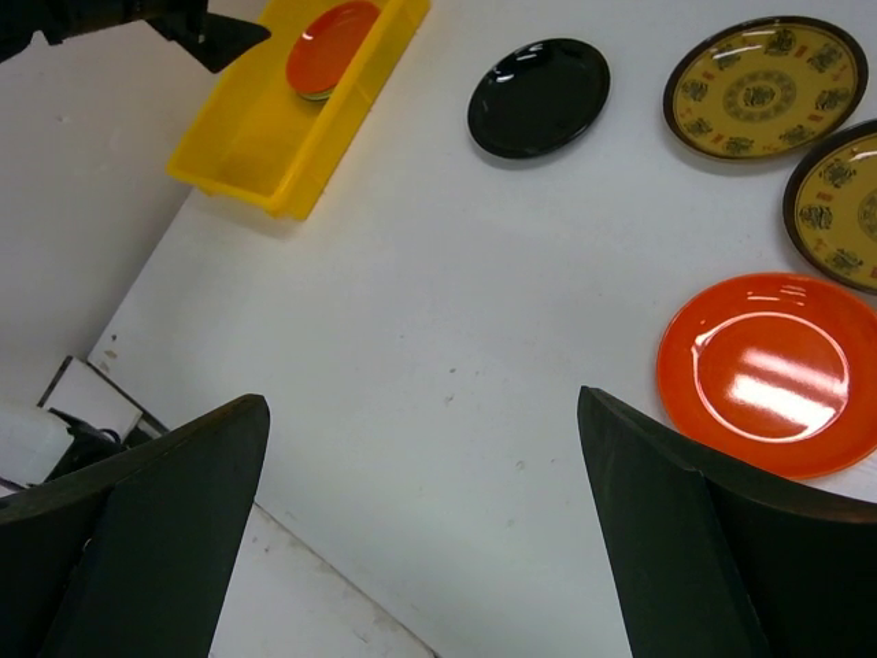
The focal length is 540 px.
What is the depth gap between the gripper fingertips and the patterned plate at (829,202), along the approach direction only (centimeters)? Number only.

25.6

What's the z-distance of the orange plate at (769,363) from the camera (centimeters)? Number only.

38.5

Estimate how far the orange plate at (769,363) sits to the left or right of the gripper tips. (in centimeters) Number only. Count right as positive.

+24.2

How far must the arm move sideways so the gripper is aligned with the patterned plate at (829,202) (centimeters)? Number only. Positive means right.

+30.3

